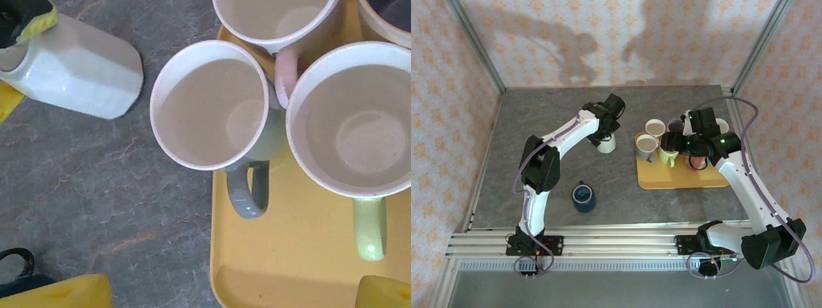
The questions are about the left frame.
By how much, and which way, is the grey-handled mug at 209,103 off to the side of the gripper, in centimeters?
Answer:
left by 2 cm
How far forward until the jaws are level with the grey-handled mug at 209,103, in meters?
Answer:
~0.20 m
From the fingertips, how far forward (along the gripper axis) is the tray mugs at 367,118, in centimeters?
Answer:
~20 cm
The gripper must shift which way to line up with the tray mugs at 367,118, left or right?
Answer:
right
